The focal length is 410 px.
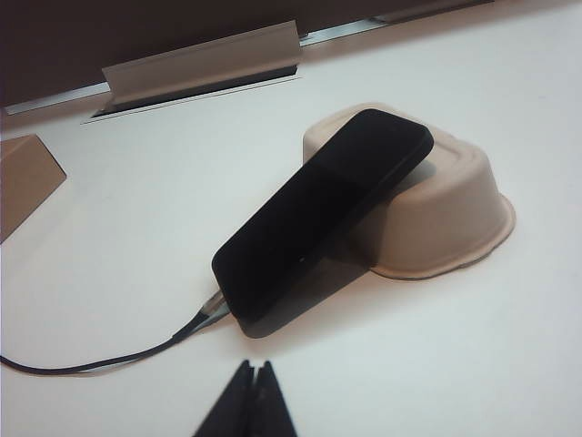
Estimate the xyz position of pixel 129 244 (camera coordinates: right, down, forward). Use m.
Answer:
(-0.153, 0.025, 0.382)

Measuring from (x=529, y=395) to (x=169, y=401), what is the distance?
18.9 centimetres

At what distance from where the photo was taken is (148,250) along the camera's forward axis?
14.41 inches

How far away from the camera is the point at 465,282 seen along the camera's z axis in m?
0.252

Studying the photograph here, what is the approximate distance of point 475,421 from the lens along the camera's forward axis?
189mm

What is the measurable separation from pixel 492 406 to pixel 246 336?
14.2 cm

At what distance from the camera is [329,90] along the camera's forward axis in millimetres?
544

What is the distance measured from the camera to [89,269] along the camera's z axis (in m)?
0.368

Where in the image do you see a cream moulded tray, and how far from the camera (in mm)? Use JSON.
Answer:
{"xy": [446, 209], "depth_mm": 252}

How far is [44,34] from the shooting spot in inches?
30.06

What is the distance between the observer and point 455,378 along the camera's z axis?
20.8 centimetres

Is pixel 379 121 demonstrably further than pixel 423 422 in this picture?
Yes

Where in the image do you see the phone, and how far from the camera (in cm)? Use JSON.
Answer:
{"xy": [317, 219], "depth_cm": 25.6}

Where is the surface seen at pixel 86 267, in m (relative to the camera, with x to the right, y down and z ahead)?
(-0.186, 0.045, 0.370)

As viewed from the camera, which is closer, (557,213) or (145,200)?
(557,213)

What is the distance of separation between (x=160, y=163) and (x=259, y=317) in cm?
31.6

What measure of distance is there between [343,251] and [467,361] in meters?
0.114

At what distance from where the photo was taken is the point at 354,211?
0.806 feet

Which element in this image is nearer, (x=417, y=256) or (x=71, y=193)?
(x=417, y=256)
